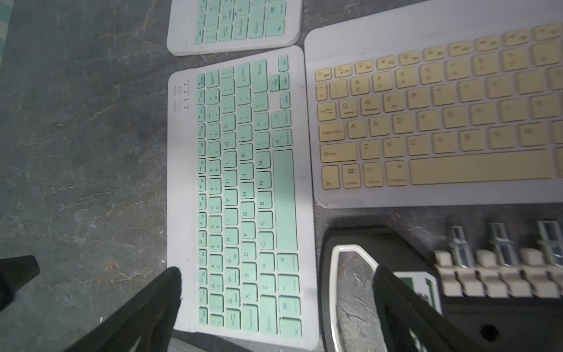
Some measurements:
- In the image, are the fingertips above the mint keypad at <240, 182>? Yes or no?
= no
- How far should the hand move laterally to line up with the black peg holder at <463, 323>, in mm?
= right 127
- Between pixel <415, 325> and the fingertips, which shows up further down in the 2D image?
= pixel <415, 325>
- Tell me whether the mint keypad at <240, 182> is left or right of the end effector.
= left
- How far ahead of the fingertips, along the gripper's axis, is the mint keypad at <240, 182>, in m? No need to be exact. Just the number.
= 0.11
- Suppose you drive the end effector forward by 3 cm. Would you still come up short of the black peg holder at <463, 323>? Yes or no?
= no
